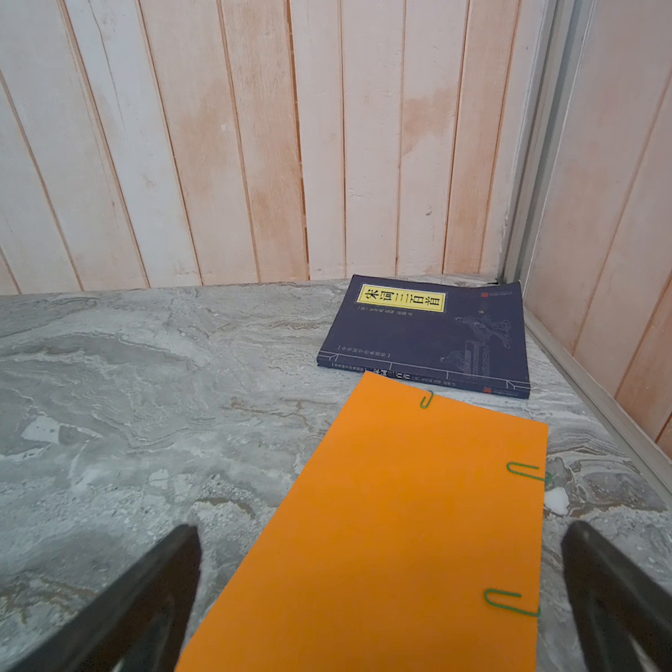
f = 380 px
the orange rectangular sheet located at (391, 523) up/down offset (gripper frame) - down by 10.7 cm
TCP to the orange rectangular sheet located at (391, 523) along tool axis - 8.9 cm
